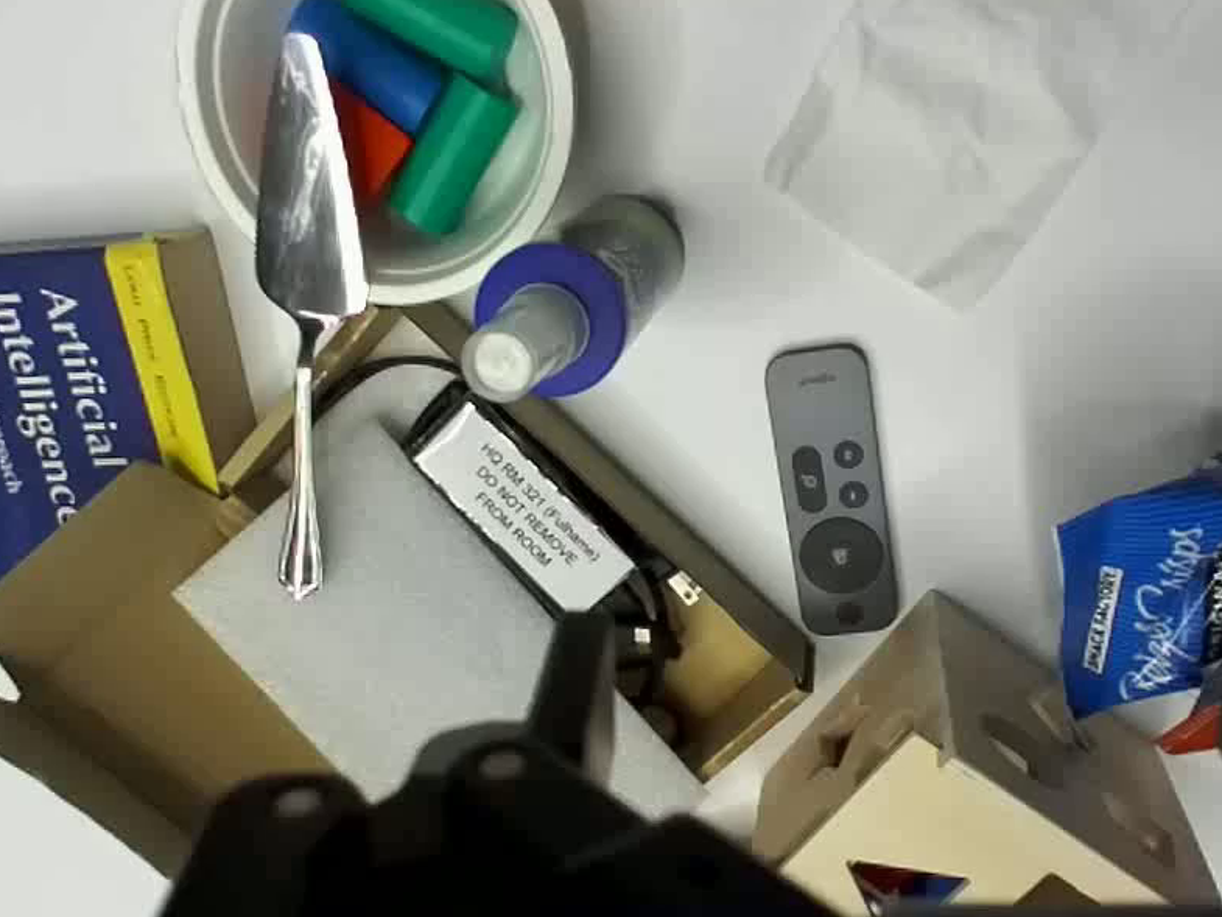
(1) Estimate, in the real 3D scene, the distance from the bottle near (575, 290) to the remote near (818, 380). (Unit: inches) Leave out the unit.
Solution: 6.5
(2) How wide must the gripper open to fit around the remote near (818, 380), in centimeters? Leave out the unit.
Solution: 4.5
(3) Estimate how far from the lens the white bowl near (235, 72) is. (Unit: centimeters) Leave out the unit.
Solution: 44.7
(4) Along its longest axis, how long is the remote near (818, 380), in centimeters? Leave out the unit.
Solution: 13.8
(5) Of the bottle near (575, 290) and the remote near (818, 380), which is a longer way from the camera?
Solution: remote
